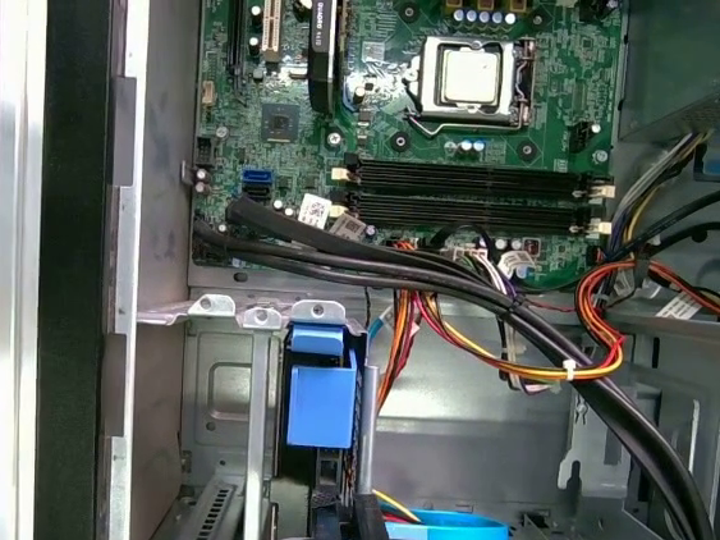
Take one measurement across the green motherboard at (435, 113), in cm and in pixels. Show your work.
Actual span ≈ 24.7 cm
Endpoints: (198, 113), (614, 113)
Span in the image = 614 - 198 = 416 px
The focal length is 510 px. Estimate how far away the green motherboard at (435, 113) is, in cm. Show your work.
Distance = focal length × actual span / span in the image = 510 × 24.7 / 416 = 30.3 cm
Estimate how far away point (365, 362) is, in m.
0.176
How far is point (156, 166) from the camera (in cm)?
24.1
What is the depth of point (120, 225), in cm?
15.2
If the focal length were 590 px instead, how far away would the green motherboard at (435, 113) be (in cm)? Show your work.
Distance = focal length × actual span / span in the image = 590 × 24.7 / 416 = 35.0 cm
